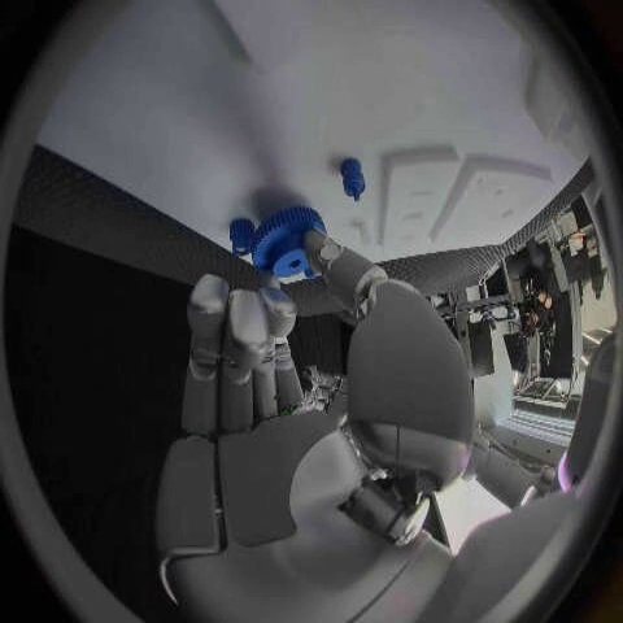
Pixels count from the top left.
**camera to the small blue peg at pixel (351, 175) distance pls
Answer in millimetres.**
I'd say 89mm.

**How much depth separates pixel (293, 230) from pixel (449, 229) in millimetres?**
Close to 28mm.

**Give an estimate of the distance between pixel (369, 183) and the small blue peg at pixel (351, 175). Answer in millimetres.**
~28mm

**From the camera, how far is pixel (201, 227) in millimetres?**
It's about 133mm away.

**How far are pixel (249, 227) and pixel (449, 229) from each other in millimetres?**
Straight line: 209mm.

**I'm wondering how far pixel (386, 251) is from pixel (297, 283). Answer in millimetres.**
It's about 161mm.

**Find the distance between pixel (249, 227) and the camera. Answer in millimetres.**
Pixel (249, 227) sits about 135mm away.

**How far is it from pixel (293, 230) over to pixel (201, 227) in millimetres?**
Around 86mm.

